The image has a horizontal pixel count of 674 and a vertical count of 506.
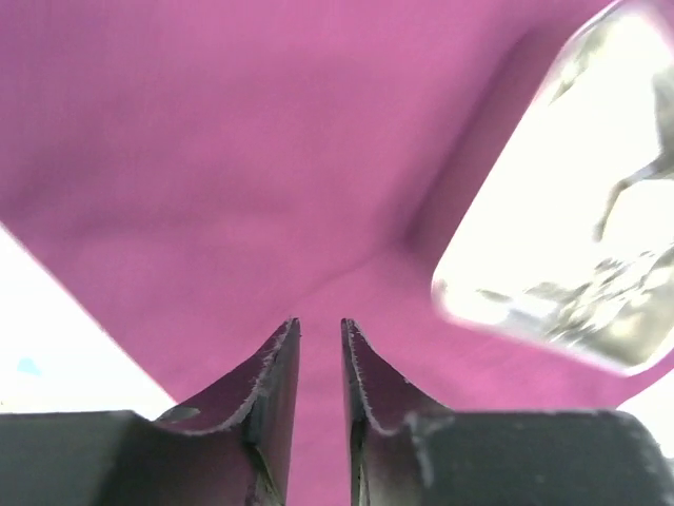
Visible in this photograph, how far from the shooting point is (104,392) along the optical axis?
21.0 cm

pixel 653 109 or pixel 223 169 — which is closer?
pixel 223 169

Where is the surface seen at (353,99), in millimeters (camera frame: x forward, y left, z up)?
(192, -4, 73)

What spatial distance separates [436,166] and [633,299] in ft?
0.78

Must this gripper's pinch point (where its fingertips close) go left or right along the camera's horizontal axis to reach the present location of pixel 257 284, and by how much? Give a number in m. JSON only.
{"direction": "left", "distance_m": 0.037}

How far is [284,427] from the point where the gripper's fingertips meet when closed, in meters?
0.06

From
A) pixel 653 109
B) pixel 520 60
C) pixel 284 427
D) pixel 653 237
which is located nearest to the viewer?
pixel 284 427

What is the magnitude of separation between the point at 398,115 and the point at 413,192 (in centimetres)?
4.2

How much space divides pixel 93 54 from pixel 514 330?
294 millimetres

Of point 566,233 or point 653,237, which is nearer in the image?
point 566,233

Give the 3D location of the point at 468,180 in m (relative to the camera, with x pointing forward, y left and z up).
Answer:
(0.231, -0.070, 0.043)

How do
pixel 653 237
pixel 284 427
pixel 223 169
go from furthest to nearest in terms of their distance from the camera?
pixel 653 237 → pixel 223 169 → pixel 284 427

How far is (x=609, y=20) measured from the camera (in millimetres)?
219

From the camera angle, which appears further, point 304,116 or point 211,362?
point 211,362

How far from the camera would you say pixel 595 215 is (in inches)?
10.88

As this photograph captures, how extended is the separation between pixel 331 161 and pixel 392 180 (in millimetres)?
36

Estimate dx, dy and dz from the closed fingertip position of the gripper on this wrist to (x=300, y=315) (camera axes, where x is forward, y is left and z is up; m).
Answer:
(0.083, 0.016, -0.009)

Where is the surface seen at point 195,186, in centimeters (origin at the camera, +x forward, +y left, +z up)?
(18.4, 6.7, 3.2)

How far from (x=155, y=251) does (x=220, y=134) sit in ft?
0.20

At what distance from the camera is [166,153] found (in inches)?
6.86

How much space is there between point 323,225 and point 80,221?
0.11 m

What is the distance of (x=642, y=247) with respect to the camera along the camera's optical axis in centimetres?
30.9

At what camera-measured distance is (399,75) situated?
194mm

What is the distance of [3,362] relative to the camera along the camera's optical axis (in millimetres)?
187

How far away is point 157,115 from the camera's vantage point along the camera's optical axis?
0.547 feet

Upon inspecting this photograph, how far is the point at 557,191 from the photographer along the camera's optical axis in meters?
0.26

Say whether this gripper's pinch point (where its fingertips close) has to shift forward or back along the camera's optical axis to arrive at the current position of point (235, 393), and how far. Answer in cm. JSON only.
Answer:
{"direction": "back", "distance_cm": 6.5}
